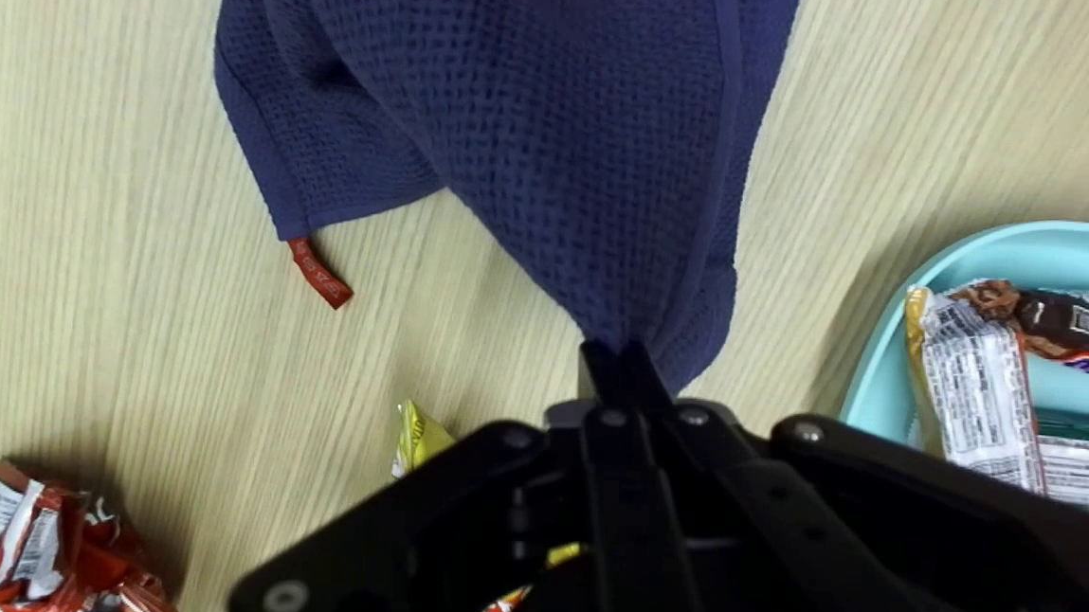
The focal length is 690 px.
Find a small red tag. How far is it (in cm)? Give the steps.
Position in the image: (319, 274)
Edges: (291, 240), (344, 303)
Apparent size = √((344 − 291)² + (303 − 240)²) = 82 px
Physical size ≈ 4.0 cm
Distance from the camera = focal length × physical size ÷ apparent size = 690 × 4.0 ÷ 82 = 33.7 cm
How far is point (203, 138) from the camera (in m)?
0.338
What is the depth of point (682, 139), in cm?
17.7
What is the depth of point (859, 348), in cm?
34.1
